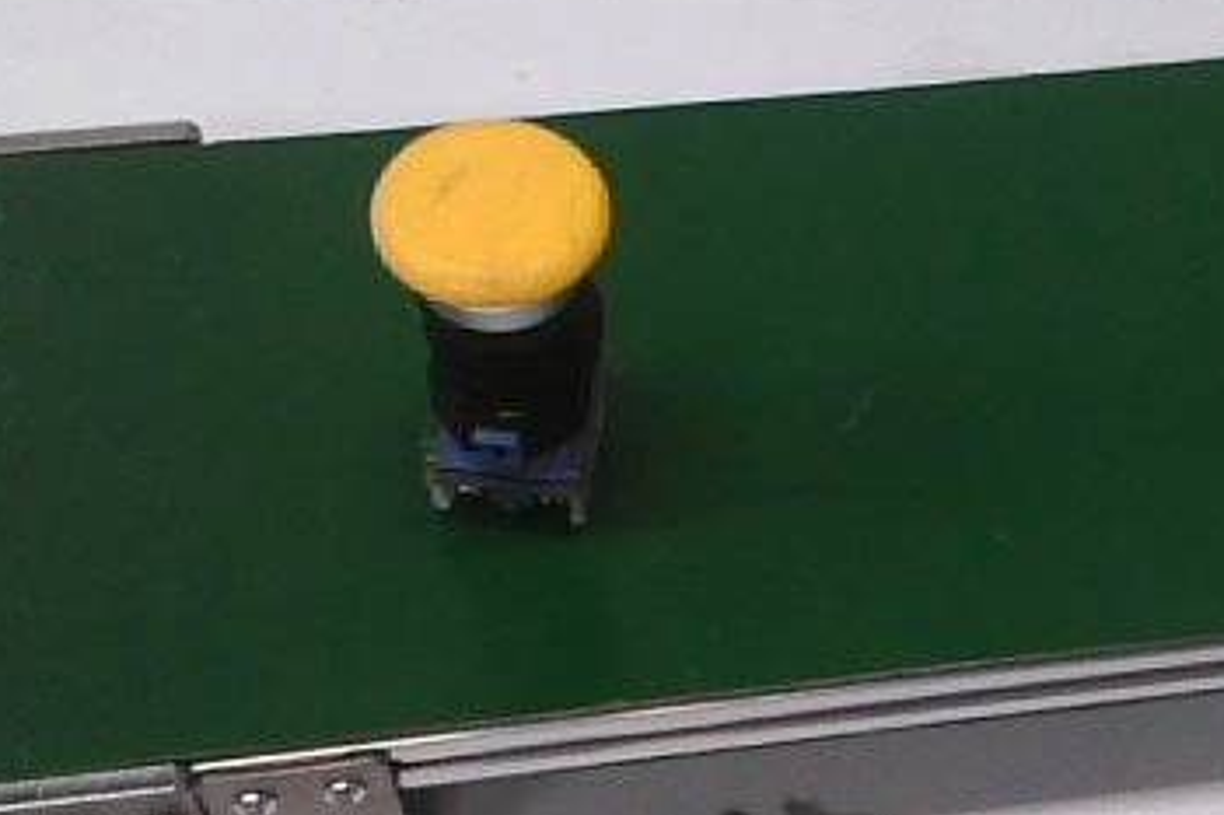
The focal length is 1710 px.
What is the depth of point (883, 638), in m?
0.321
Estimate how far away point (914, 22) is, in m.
0.512
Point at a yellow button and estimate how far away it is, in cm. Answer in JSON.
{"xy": [494, 215], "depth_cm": 28.0}
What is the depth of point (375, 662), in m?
0.314
